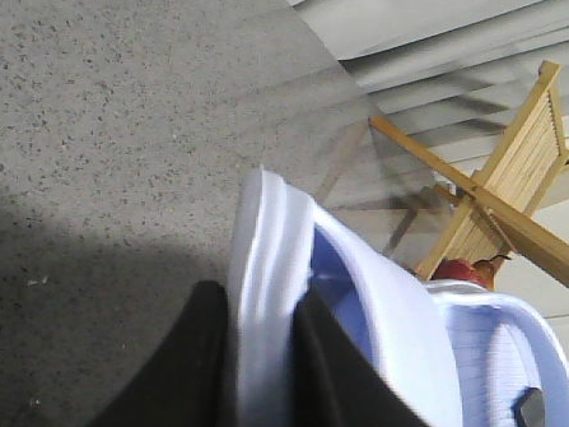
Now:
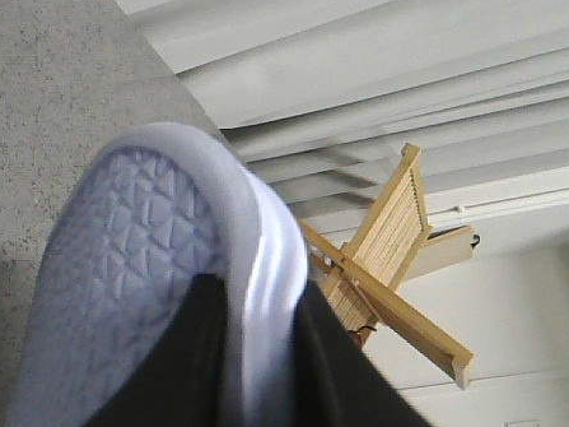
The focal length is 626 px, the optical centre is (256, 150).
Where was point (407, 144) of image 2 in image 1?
[545, 62]
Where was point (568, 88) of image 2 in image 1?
out of view
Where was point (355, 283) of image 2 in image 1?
[488, 211]
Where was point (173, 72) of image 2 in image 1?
[290, 4]
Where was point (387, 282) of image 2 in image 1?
[522, 209]
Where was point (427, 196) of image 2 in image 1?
[565, 118]
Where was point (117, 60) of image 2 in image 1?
out of view
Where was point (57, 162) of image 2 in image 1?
[190, 99]
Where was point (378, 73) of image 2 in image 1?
out of view
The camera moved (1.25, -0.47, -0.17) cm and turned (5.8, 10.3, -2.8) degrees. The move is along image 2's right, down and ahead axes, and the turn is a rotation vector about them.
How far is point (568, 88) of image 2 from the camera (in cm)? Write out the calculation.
Same point in image 1: out of view, so can't triangulate
Depth by eye ~ 92.6 cm
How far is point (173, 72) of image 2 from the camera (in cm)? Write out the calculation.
Same point in image 1: (290, 4)
Lens distortion: small
Without the rotation = (290, 4) rotated by (-5.8, -10.3, 2.8) degrees = (183, 68)
Disparity in x = 183 - 173 = 10 px
Pixels from centre = 183 - 256 = -73 px
Depth = (focal length * move right - pixels from centre * move ahead) / disparity = (626 * 1.25 - (-73) * (-0.17)) / 10 = (782.5 - 12.41) / 10 = 770.09 / 10 = 77.0 cm
